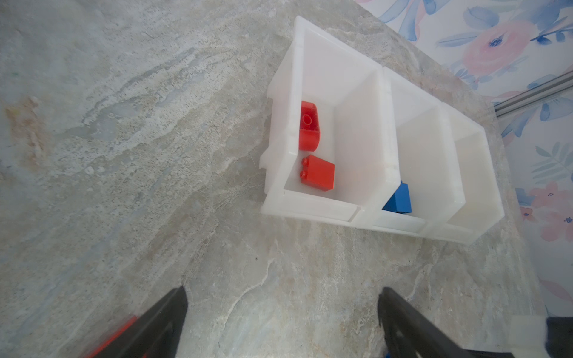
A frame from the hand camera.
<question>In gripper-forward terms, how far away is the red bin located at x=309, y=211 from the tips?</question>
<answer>The remaining forward travel before the fingers are even with the red bin located at x=309, y=211 is 11.1 centimetres.</answer>
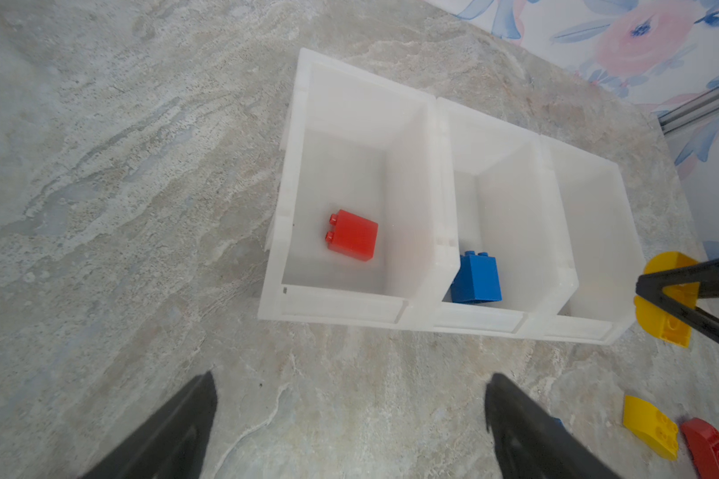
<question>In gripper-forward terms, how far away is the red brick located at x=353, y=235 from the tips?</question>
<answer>The remaining forward travel before the fingers are even with the red brick located at x=353, y=235 is 16.5 centimetres.</answer>
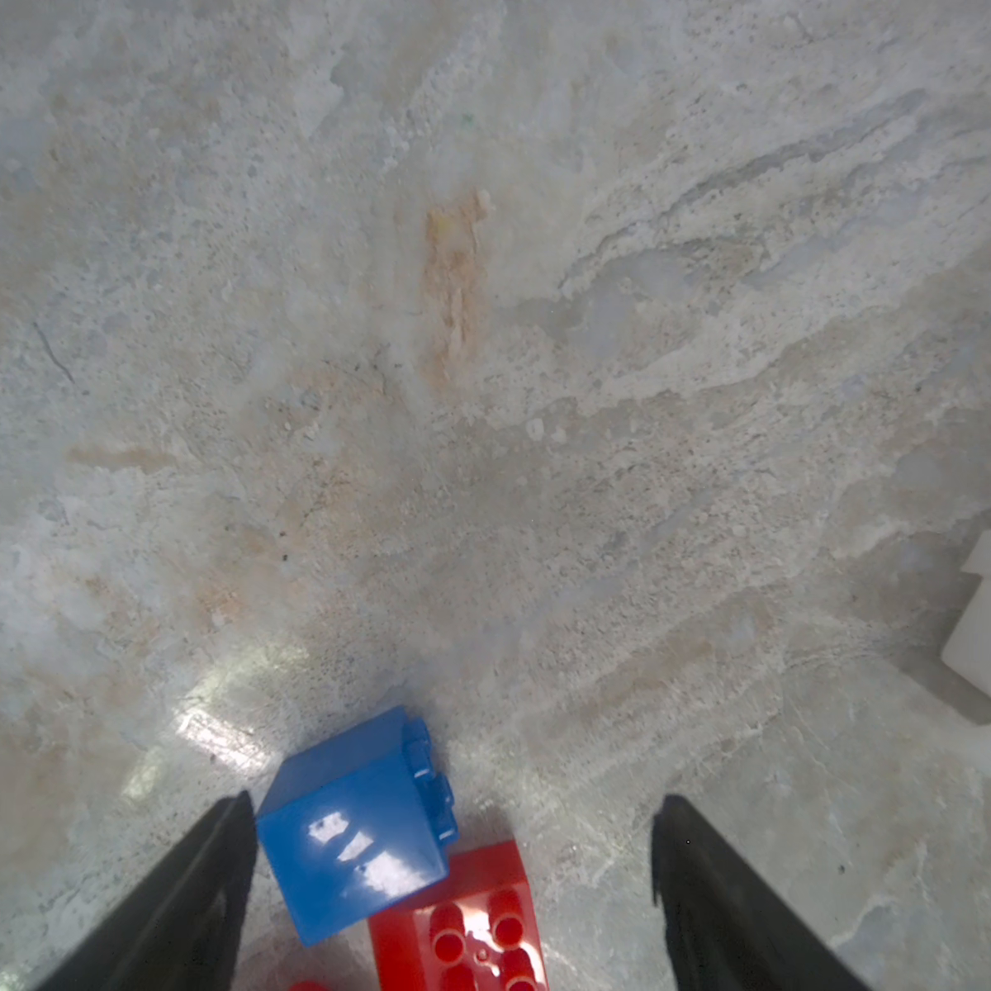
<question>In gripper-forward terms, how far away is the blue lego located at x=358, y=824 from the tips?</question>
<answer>The remaining forward travel before the fingers are even with the blue lego located at x=358, y=824 is 2.7 centimetres.</answer>
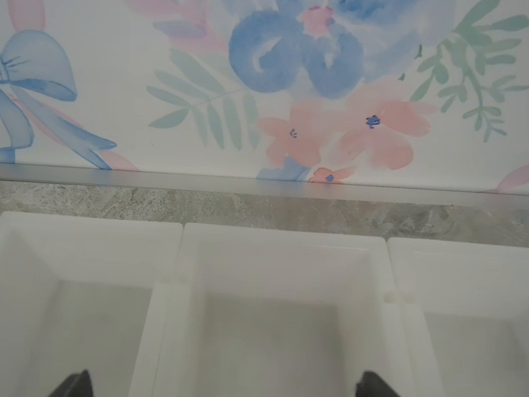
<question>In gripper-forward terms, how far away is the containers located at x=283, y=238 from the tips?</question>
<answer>The remaining forward travel before the fingers are even with the containers located at x=283, y=238 is 11.1 centimetres.</answer>
